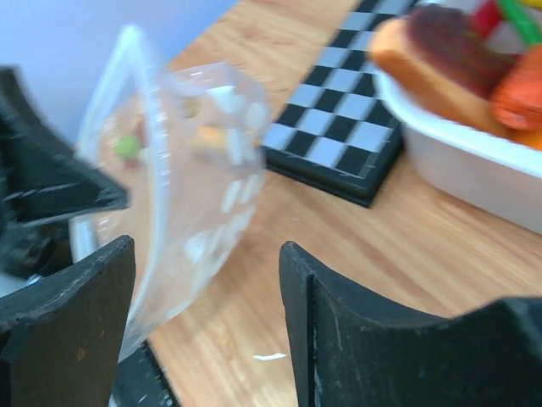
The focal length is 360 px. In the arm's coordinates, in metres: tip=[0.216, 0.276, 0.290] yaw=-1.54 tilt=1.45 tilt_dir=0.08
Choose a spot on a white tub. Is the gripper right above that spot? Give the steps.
White tub: pixel (510, 178)
Where the gripper would land: (324, 355)
Offset right in the image ≈ 0.174 m
Offset up in the image ≈ 0.097 m
Image right, in the arm's axes = (cos(yaw), sin(yaw)) = (cos(-1.54), sin(-1.54)) = (0.031, -1.000)
Image up, in the arm's axes = (-sin(yaw), cos(yaw)) = (1.000, 0.031)
Move = offset right · image right + offset up · image up = 0.174 · (0.031, -1.000) + 0.097 · (1.000, 0.031) = (0.102, -0.171) m
New position = tip + move = (0.216, 0.276) + (0.102, -0.171) = (0.318, 0.105) m
Length of the move = √(0.102² + (-0.171)²) = 0.199 m
Lined up (within 0.02 m)? 0.199 ≥ 0.02, so no
